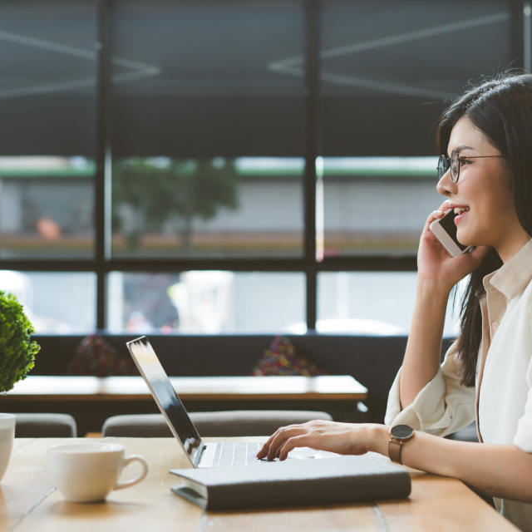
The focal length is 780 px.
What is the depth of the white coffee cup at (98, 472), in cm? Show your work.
Edges: (50, 475), (148, 469)
True size ≈ 12.9 cm
Apparent size = √((148 − 50)² + (475 − 469)²) = 98 px
Depth = focal length × true size ÷ apparent size = 780 × 12.9 ÷ 98 = 102.7 cm
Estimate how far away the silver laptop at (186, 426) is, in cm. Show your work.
Edges: (135, 339), (323, 458)
True size ≈ 39.8 cm
Apparent size = √((323 − 135)² + (458 − 339)²) = 222 px
Depth = focal length × true size ÷ apparent size = 780 × 39.8 ÷ 222 = 139.8 cm
